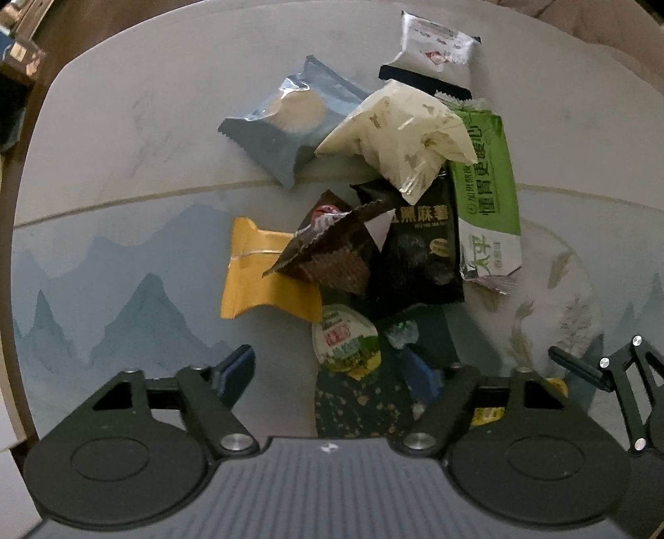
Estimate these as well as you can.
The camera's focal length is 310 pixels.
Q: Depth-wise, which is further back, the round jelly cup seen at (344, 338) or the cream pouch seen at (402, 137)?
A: The round jelly cup
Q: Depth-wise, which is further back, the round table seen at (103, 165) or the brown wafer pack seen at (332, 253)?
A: The round table
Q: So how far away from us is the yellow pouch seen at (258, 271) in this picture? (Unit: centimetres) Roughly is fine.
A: 15 cm
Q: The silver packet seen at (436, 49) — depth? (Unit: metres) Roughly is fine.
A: 0.15 m
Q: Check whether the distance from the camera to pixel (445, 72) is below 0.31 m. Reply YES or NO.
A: YES
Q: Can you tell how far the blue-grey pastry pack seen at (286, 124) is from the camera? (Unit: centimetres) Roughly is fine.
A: 16 cm
